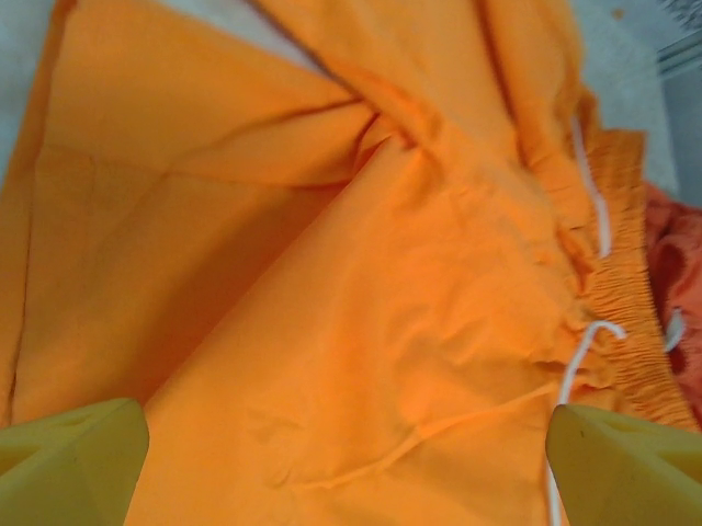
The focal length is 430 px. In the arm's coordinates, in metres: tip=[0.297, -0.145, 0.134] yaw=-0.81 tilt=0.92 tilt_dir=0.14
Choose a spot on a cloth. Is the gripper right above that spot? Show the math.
Cloth: pixel (362, 329)
Going straight down, the gripper lands at: (191, 401)
Error right in the picture ≈ 0.091 m
Error up in the picture ≈ 0.035 m
Picture right, in the arm's axes = (cos(yaw), sin(yaw)) = (cos(-0.81), sin(-0.81)) = (0.689, -0.724)
Picture up, in the arm's axes = (-sin(yaw), cos(yaw)) = (0.724, 0.689)
Move = error right × picture right + error up × picture up = 0.091 × (0.689, -0.724) + 0.035 × (0.724, 0.689) = (0.088, -0.042) m
Goal = tip + move = (0.297, -0.145) + (0.088, -0.042) = (0.385, -0.187) m
Distance to move = √(0.088² + (-0.042)²) = 0.098 m
Lined up (within 0.02 m)? 0.098 ≥ 0.02, so no
